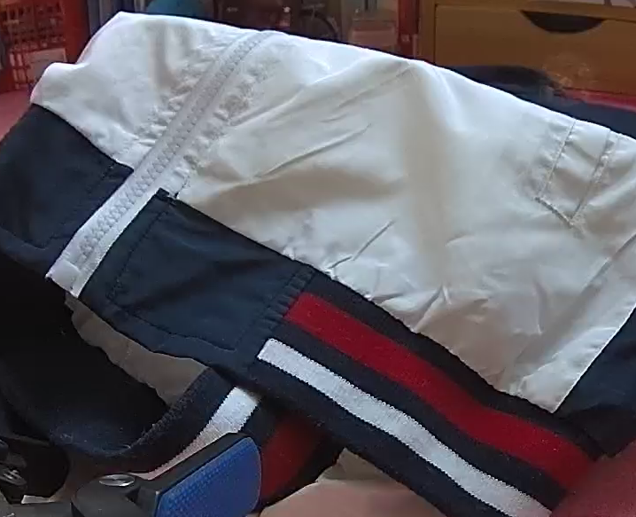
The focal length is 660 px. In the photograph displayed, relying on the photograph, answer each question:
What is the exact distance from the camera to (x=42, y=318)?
0.268 meters

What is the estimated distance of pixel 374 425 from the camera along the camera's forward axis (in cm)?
19.3

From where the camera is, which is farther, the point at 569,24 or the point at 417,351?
the point at 569,24

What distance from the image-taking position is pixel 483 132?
0.240 metres

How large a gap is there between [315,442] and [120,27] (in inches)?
7.35

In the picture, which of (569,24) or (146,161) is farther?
(569,24)

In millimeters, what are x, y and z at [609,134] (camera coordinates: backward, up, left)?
(-249, 52, -117)

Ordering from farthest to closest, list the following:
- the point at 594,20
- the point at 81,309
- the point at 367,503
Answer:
the point at 594,20 > the point at 81,309 > the point at 367,503

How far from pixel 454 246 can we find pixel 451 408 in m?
0.054

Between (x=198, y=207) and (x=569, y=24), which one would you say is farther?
(x=569, y=24)

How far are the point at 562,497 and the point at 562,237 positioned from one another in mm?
92

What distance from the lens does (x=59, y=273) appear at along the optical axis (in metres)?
0.217

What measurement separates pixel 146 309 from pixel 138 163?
0.194 ft

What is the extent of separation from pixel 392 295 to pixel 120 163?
0.373 ft

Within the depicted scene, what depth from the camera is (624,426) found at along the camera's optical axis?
19.4 cm

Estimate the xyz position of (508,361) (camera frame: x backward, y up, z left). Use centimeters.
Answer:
(-21.1, -3.4, -6.2)

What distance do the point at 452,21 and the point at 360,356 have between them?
17.74 inches

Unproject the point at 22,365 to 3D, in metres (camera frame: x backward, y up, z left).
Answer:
(-0.243, -0.040, 0.119)

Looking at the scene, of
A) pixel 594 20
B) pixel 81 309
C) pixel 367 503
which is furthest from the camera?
pixel 594 20

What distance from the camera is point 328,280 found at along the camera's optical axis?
8.90 inches

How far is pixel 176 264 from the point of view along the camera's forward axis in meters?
0.227

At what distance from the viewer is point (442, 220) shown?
8.93 inches

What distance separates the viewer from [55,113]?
23.7cm
